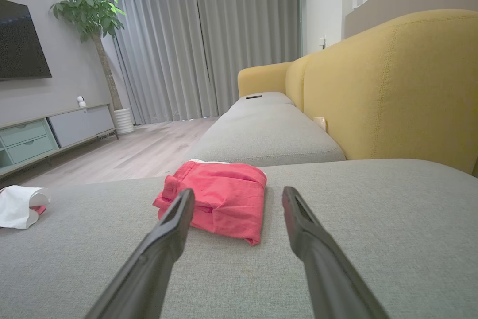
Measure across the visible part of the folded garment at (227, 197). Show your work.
Physical size ≈ 13.9 cm
Opposite edges: (164, 180), (263, 208)
Apparent size = sqrt((263 - 164)^2 + (208 - 180)^2) = 103 px
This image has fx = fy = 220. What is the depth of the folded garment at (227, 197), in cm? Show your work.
Distance from the camera = focal length * physical size / apparent size = 220 * 13.9 / 103 = 29.7 cm
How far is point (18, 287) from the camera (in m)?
0.26
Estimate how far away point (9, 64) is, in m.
1.97
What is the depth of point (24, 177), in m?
1.98
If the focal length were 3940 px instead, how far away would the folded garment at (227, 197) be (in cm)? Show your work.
Distance from the camera = focal length * physical size / apparent size = 3940 * 13.9 / 103 = 531.7 cm
